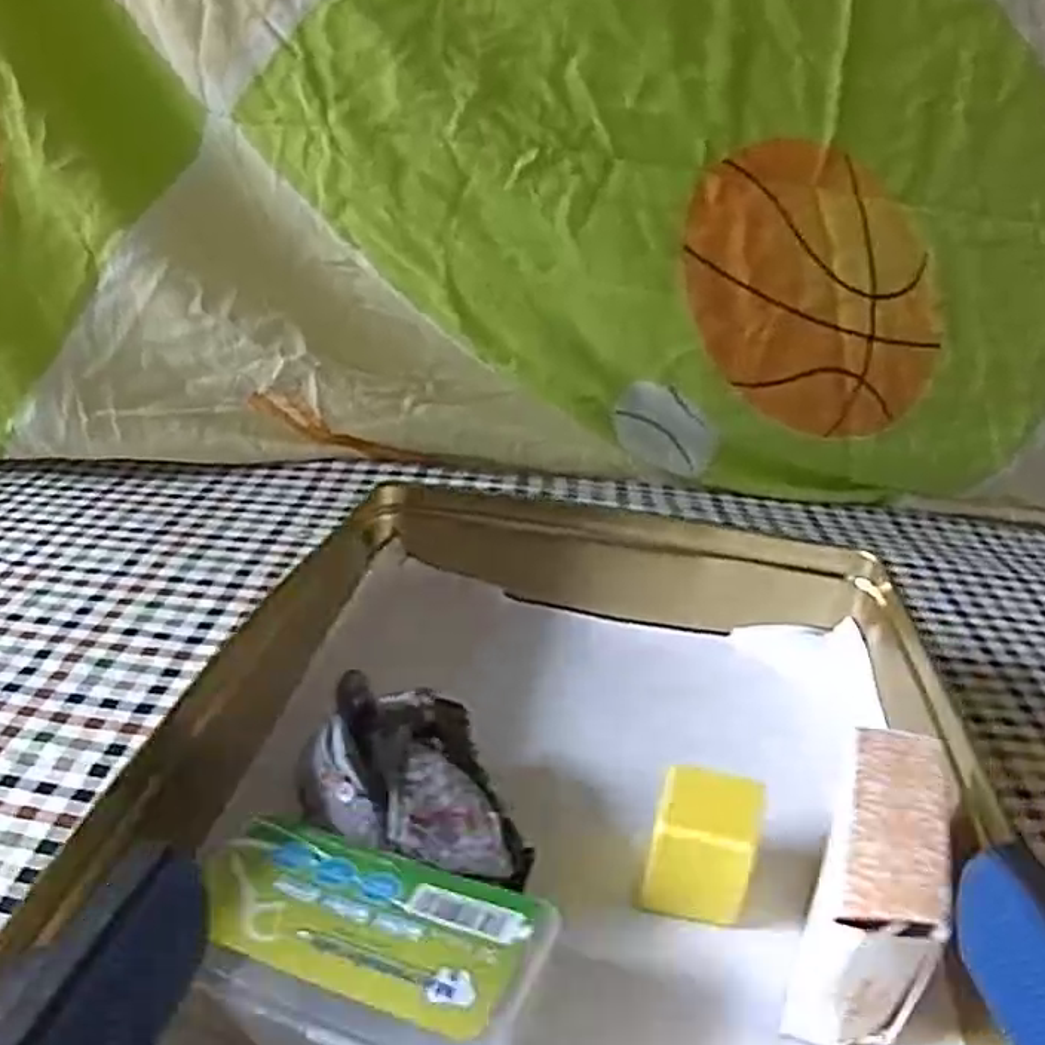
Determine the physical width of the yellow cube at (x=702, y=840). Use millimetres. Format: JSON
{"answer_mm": 26}
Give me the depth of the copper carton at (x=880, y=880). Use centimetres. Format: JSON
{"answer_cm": 17.7}
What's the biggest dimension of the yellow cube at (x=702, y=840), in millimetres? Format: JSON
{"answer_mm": 39}
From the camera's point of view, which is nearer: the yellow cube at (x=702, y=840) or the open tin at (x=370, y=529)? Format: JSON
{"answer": "yellow cube"}
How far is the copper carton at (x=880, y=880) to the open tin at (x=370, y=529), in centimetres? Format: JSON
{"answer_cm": 23.1}
